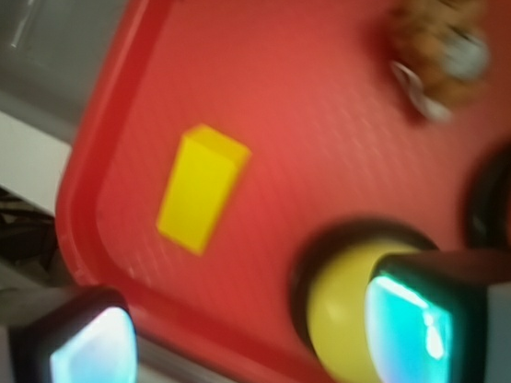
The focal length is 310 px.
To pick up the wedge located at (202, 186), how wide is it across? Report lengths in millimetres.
32
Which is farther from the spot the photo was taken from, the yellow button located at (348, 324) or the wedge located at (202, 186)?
wedge
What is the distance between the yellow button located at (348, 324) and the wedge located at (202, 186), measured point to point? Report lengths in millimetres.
93
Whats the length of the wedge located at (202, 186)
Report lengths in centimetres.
6.5
